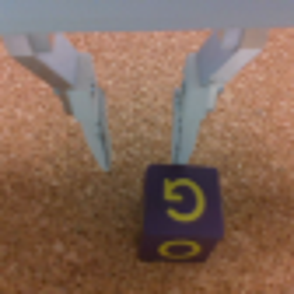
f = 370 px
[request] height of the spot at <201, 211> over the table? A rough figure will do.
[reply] 1 in
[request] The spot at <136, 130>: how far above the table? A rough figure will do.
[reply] 0 in
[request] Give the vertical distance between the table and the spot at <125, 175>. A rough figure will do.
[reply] 0 in
